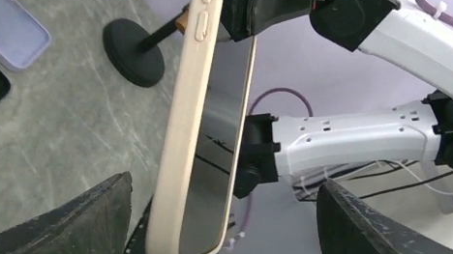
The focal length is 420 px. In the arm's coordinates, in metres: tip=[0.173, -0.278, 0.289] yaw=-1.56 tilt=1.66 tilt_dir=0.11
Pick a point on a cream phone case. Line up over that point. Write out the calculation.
Cream phone case: pixel (166, 216)
Going straight down, the gripper lands at: (167, 212)
Error right in the picture ~ 0.002 m
Error up in the picture ~ 0.001 m
Picture right, in the arm's axes = (cos(yaw), sin(yaw)) = (cos(-1.56), sin(-1.56)) = (0.011, -1.000)
Picture up, in the arm's axes = (-sin(yaw), cos(yaw)) = (1.000, 0.011)
Move = error right * picture right + error up * picture up = 0.002 * (0.011, -1.000) + 0.001 * (1.000, 0.011) = (0.001, -0.002) m
New position = tip + move = (0.173, -0.278) + (0.001, -0.002) = (0.174, -0.280) m
Length of the move = sqrt(0.001**2 + (-0.002)**2) = 0.002 m
Lined up already (within 0.02 m)? 0.002 < 0.02, so yes
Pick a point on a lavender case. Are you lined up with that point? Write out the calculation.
Lavender case: pixel (10, 35)
Going straight down, the gripper lands at: (167, 212)
Error right in the picture ~ -0.064 m
Error up in the picture ~ 0.298 m
Picture right, in the arm's axes = (cos(yaw), sin(yaw)) = (cos(-1.56), sin(-1.56)) = (0.011, -1.000)
Picture up, in the arm's axes = (-sin(yaw), cos(yaw)) = (1.000, 0.011)
Move = error right * picture right + error up * picture up = -0.064 * (0.011, -1.000) + 0.298 * (1.000, 0.011) = (0.297, 0.067) m
New position = tip + move = (0.173, -0.278) + (0.297, 0.067) = (0.470, -0.211) m
Length of the move = sqrt(0.297**2 + 0.067**2) = 0.304 m
Lined up (within 0.02 m)? 0.304 >= 0.02, so no
